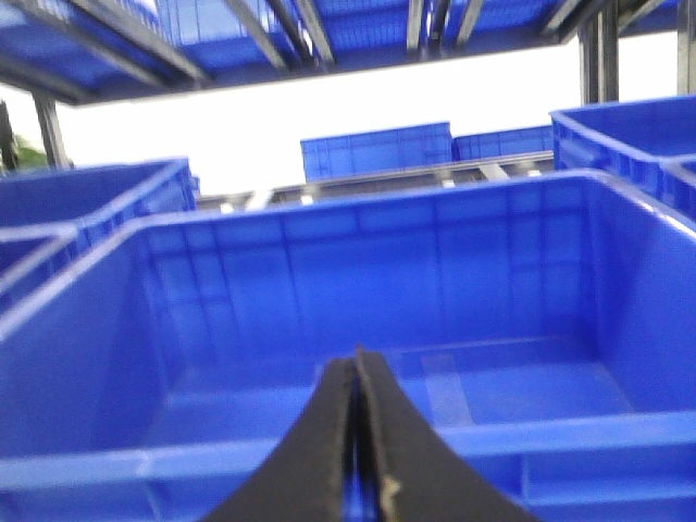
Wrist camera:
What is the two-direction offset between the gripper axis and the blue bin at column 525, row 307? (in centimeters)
right 16.7 centimeters, down 16.2 centimeters

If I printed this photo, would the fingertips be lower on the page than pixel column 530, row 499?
no

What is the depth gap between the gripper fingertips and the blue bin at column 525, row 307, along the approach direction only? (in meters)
0.365 meters

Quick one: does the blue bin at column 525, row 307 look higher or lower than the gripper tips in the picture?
higher

